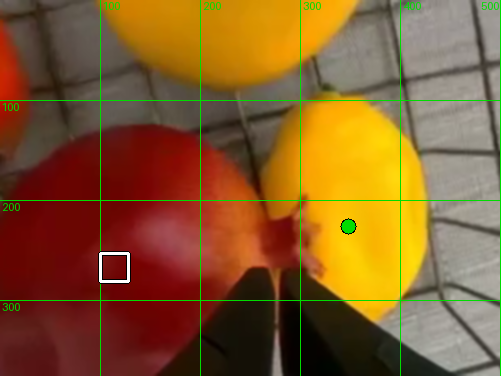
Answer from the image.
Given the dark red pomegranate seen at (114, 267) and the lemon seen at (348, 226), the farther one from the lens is the lemon.
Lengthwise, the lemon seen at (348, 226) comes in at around 0.065 meters.
